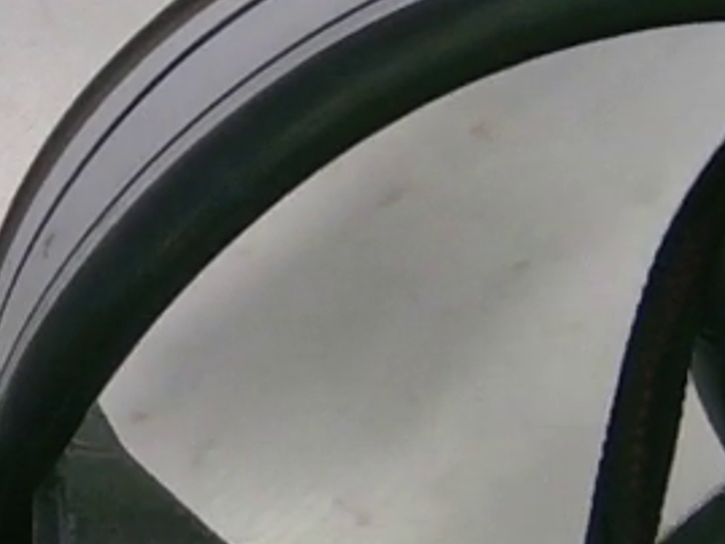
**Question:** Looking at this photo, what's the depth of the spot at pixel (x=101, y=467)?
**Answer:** Around 0.098 m

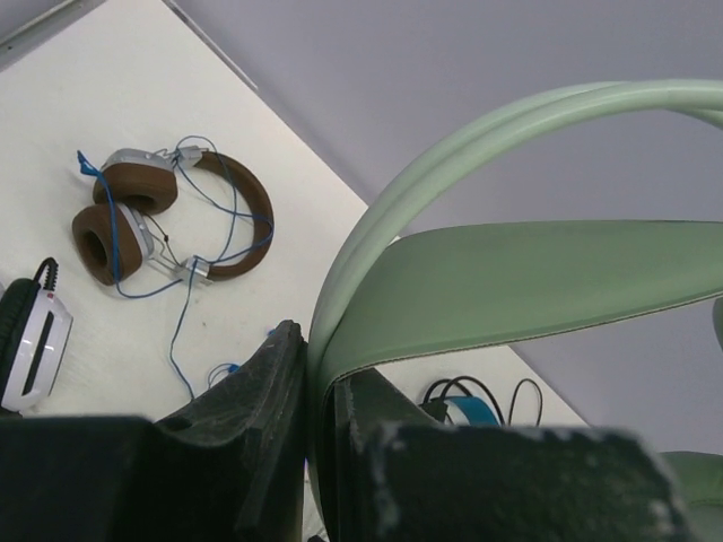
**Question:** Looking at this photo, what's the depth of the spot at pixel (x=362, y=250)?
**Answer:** Around 0.111 m

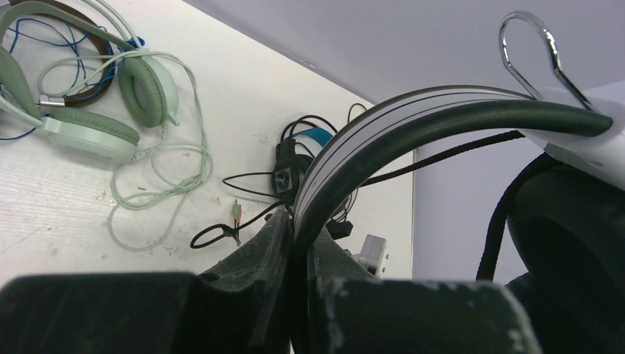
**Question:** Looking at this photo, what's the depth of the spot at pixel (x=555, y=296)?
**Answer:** Around 0.138 m

